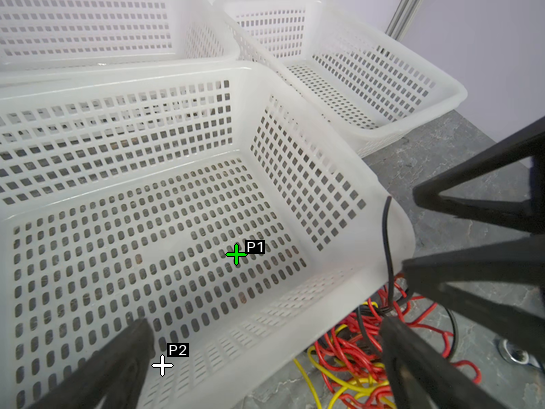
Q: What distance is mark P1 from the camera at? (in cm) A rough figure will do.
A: 25 cm
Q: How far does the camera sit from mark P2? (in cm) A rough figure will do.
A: 18 cm
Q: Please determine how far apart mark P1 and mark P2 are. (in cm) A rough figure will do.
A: 11 cm
